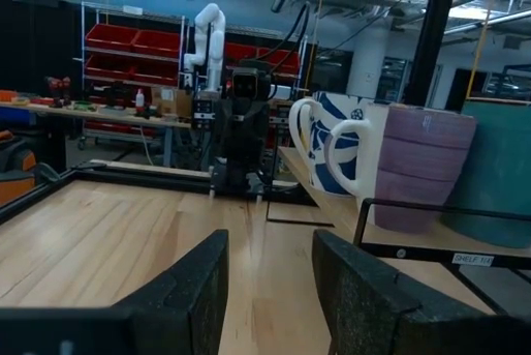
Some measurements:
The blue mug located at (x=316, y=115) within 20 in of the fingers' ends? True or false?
true
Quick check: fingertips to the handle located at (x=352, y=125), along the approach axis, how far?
18.7 cm forward.
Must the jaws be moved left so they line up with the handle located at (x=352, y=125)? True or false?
false
